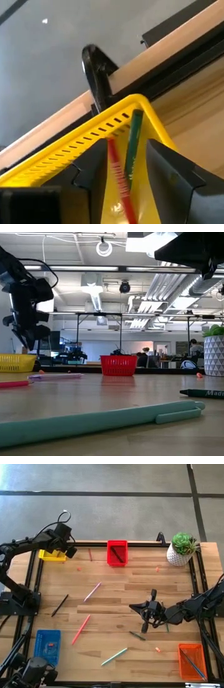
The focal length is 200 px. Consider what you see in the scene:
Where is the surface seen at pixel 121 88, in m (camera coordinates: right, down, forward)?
(0.008, -0.022, 0.184)

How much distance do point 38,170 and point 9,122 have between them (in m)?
1.286

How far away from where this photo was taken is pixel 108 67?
193mm

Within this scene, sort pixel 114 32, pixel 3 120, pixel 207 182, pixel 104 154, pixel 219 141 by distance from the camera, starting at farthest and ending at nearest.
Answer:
1. pixel 3 120
2. pixel 114 32
3. pixel 219 141
4. pixel 104 154
5. pixel 207 182

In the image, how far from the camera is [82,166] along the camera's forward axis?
0.235ft

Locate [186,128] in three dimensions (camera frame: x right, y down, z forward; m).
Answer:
(0.063, 0.014, 0.169)

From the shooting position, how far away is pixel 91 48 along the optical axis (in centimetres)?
18.2

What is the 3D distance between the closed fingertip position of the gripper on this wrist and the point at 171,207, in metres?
0.042

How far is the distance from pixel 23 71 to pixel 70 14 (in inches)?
18.82

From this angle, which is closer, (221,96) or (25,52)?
(221,96)

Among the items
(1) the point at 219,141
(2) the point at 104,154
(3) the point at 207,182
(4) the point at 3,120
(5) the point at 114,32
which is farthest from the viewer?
(4) the point at 3,120

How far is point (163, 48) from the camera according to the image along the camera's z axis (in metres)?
0.176

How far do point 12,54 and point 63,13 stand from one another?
1.513 ft

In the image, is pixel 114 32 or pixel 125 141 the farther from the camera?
pixel 114 32

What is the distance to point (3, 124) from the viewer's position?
1323 millimetres

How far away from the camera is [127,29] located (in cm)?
110.0

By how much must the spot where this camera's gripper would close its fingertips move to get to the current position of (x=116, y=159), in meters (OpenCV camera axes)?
(-0.006, 0.020, 0.061)

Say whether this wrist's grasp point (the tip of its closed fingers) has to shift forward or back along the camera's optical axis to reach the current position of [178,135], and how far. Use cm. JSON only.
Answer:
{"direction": "forward", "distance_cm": 6.1}

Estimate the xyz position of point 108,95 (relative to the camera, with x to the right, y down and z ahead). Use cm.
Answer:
(-0.3, -1.5, 17.2)

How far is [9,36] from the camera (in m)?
1.417

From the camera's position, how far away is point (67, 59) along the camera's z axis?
121.2 cm

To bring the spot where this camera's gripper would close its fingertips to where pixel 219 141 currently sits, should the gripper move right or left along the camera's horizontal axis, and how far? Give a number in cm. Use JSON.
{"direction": "right", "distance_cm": 7.6}

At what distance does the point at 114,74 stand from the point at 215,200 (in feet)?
0.501

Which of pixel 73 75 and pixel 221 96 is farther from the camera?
pixel 73 75

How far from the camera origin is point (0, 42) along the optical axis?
1.440m

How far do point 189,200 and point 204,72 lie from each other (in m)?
0.139

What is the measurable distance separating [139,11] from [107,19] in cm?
18.8
